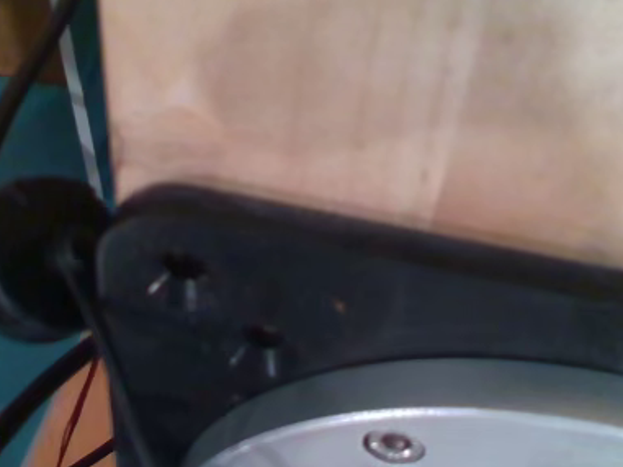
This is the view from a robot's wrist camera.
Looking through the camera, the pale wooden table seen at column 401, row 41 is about 110mm away.
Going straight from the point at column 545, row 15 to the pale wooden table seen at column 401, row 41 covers 15mm.
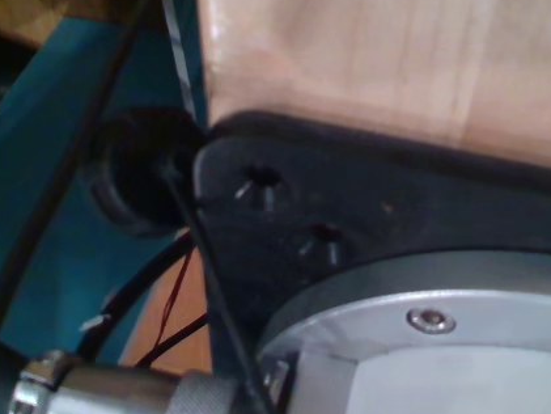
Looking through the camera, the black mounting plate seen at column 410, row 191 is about 129mm away.
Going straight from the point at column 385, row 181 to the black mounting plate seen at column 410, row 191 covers 4mm.
